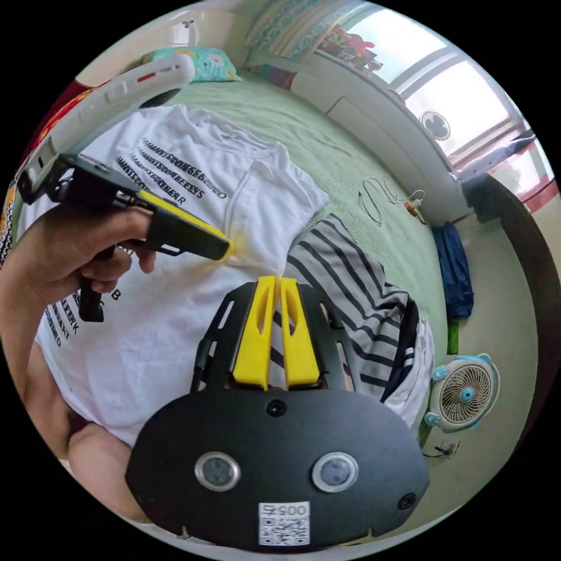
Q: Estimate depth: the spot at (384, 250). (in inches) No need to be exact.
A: It's 14 inches away.
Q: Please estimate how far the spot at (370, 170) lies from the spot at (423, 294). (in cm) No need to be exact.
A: 57 centimeters or so.
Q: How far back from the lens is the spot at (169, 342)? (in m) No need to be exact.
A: Estimated at 0.13 meters.
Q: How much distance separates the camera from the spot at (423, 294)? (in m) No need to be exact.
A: It's 0.43 meters away.
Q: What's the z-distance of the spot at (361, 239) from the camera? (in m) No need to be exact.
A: 0.32 meters from the camera.
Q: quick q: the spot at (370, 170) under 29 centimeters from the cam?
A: No.
